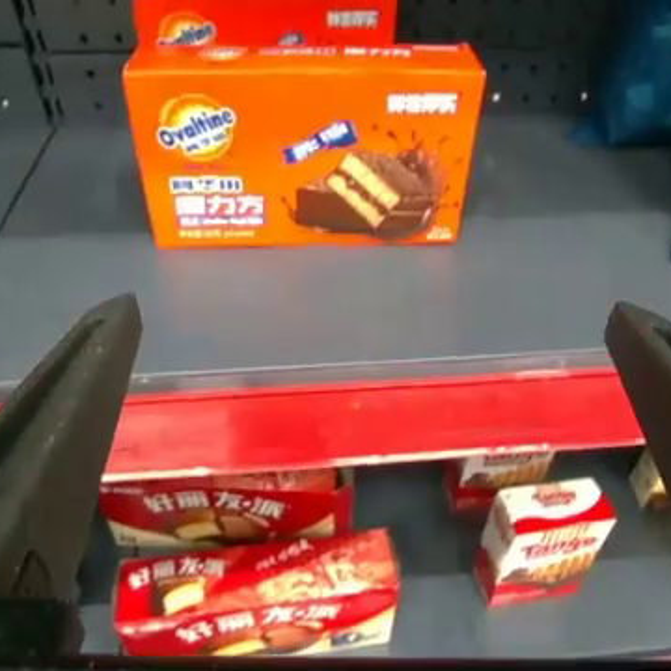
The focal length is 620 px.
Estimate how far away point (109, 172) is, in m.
0.43
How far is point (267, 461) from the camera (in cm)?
29.8
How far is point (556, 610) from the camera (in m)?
0.64
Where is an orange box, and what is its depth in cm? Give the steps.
Location: (306, 140)
Edges: (136, 148), (471, 142)
Size in the image = √((471 - 136)² + (148 - 142)²) = 335 px
Actual size ≈ 17.9 cm
Depth = focal length · actual size / size in the image = 620 · 17.9 / 335 = 33.1 cm
